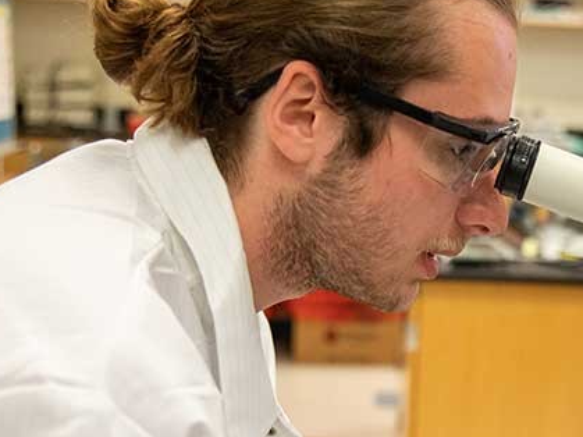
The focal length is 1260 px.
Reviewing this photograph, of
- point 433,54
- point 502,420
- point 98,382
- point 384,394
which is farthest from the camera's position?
point 384,394

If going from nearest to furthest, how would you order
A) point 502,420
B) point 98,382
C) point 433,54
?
point 98,382 → point 433,54 → point 502,420

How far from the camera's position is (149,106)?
1.08 m

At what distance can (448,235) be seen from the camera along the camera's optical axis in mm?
1051

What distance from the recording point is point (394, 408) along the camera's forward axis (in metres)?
4.78

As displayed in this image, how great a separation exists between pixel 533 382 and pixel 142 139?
243 cm

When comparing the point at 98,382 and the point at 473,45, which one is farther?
the point at 473,45

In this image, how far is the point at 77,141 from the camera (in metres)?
5.94

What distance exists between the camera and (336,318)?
211 inches

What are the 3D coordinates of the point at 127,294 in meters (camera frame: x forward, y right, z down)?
(0.84, -0.10, 0.05)

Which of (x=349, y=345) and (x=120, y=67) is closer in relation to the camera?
(x=120, y=67)

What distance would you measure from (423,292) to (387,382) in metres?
1.97

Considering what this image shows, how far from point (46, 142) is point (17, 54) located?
72cm

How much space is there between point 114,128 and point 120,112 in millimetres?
209

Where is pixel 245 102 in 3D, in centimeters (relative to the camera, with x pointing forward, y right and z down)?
(103, -4, -9)

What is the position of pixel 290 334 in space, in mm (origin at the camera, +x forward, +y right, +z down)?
(5740, -3, 526)

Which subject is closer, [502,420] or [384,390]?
[502,420]

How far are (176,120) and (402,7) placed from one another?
20 centimetres

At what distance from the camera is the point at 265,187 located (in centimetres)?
103

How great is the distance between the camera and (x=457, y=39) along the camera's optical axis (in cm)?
100

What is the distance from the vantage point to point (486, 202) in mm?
1052

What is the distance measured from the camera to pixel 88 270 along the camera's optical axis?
84 cm

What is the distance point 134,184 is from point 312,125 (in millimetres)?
144
